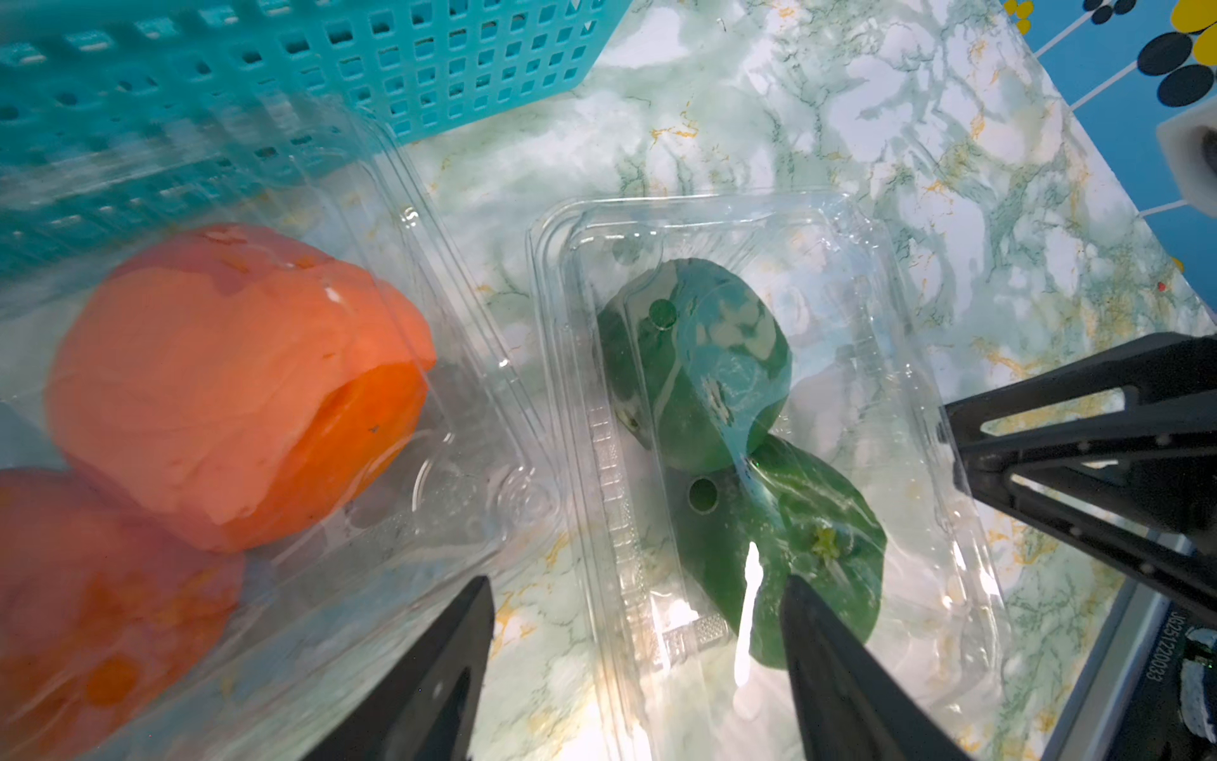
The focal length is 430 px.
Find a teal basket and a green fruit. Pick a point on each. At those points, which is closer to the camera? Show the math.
Teal basket: pixel (272, 54), depth ≈ 10.3 cm
Green fruit: pixel (783, 503), depth ≈ 14.8 cm
Depths: 10.3 < 14.8
Closer to the camera: teal basket
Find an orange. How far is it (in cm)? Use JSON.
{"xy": [238, 382], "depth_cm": 9.7}
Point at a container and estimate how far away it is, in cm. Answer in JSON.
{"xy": [691, 701], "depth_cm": 17.0}
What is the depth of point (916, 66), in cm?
29.9
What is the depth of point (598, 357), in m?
0.188
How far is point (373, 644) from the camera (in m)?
0.145
